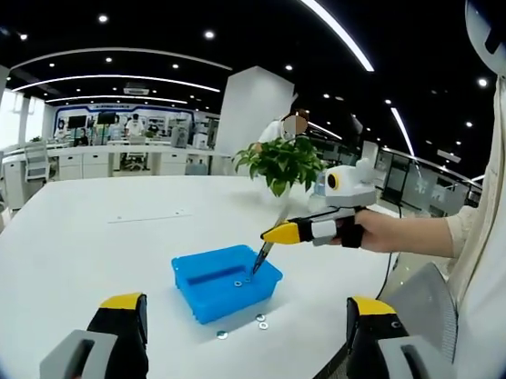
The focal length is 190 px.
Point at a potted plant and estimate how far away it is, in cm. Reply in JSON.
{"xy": [284, 164], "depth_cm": 72.2}
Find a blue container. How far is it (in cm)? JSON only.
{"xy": [208, 275], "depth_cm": 35.2}
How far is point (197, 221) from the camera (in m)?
0.587
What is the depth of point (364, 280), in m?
0.406
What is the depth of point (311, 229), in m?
0.244
